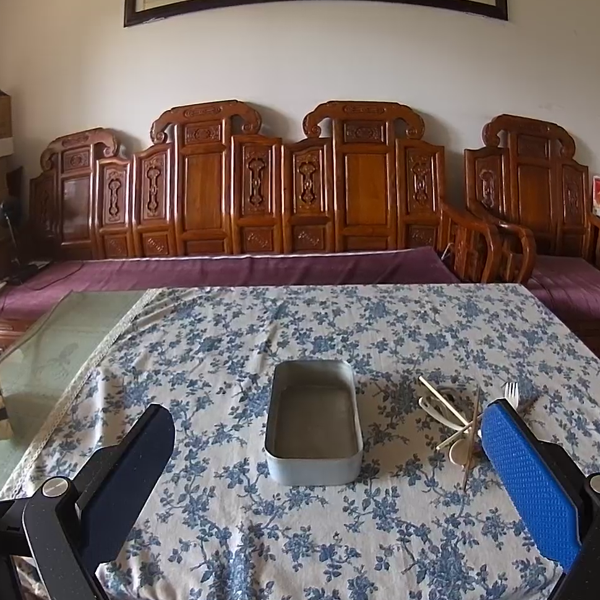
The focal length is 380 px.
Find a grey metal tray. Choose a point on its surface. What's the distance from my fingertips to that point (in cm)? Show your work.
Where the fingertips would meet: at (327, 397), depth ~ 13.1 cm
Grey metal tray: at (313, 445), depth ~ 50.4 cm
Ahead = object depth - fingertip depth = 50.4 - 13.1 = 37.3 cm
Right of the fingertips ~ -2.0 cm
Down from the fingertips ~ 17.0 cm
Distance = sqrt(ahead**2 + right**2 + down**2) = sqrt(37.3**2 + (-2.0)**2 + 17.0**2) = 41.0 cm
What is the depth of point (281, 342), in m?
0.750
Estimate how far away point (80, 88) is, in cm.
139.5
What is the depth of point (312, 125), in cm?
149.4
